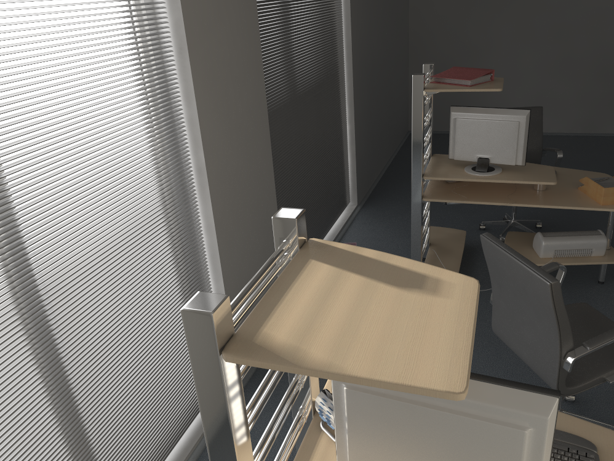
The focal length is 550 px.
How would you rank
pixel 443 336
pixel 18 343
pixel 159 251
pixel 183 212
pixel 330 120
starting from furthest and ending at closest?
1. pixel 330 120
2. pixel 183 212
3. pixel 159 251
4. pixel 18 343
5. pixel 443 336

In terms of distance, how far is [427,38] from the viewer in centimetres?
762

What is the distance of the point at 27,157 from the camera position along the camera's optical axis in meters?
1.75

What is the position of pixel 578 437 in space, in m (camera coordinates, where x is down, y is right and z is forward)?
(0.66, 0.87, 1.75)

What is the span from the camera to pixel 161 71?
2.39m

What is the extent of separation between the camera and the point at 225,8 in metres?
2.73

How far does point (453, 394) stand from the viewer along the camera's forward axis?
0.93 m

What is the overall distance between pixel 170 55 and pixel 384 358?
189cm

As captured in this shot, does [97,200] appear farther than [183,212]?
No

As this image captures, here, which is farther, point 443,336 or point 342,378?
point 443,336

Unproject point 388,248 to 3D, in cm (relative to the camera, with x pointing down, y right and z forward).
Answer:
(15, 71, 474)

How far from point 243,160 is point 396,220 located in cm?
255

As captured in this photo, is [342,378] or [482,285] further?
[482,285]

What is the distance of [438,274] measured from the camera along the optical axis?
4.28 ft

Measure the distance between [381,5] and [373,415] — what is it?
549 cm

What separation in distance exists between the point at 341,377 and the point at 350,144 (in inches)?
177

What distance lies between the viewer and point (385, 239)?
4914 millimetres

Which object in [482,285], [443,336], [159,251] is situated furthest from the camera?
[482,285]

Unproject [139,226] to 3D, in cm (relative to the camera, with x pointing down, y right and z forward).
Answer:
(-2, -71, 232)

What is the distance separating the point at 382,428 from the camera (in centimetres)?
131

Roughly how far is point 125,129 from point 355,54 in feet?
11.0

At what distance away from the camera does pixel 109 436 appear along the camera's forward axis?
2230 millimetres

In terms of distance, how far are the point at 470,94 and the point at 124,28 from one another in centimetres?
647
